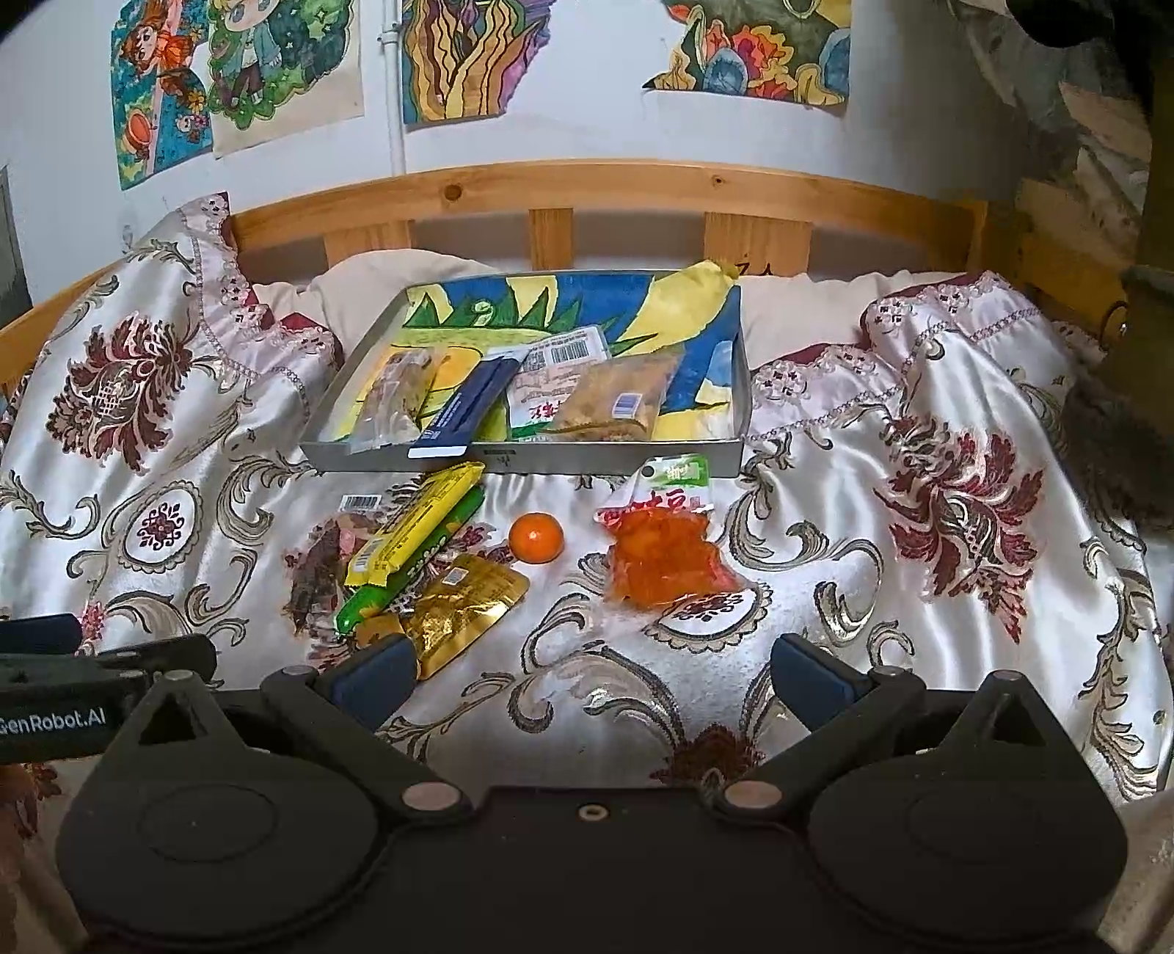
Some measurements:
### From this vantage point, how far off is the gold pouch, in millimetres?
About 302 mm

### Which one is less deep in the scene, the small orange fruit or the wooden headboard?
The small orange fruit

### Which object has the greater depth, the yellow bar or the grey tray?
The grey tray

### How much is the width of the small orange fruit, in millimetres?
About 35 mm

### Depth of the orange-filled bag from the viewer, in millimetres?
About 300 mm

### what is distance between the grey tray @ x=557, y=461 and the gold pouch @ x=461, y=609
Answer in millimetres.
About 131 mm

